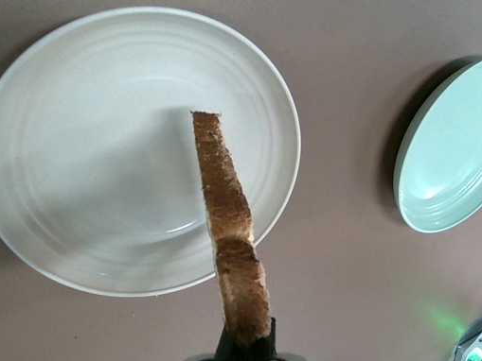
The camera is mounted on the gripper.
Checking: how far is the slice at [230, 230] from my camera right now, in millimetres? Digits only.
135
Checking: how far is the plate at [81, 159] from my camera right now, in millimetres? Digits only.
220
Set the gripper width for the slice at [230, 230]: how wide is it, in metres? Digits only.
0.016
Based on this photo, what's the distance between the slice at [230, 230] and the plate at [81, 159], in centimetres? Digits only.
13.6
